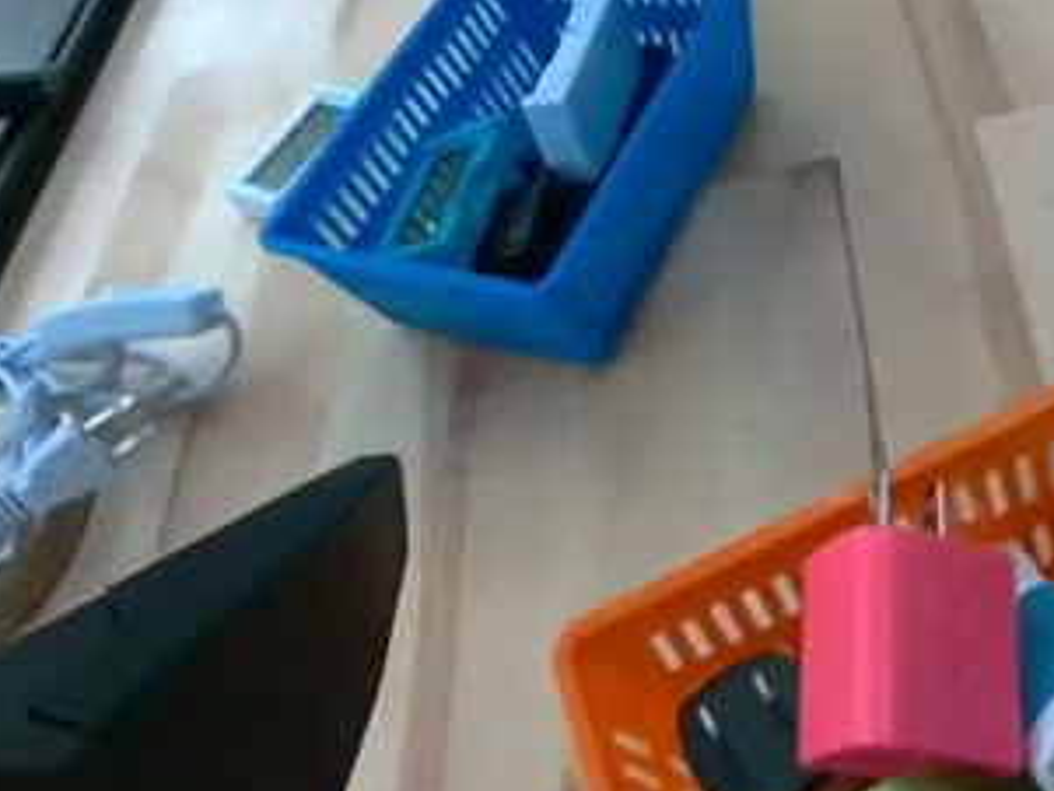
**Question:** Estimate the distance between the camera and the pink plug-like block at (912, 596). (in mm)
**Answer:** 195

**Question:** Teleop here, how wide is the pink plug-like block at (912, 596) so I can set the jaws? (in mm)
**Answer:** 37

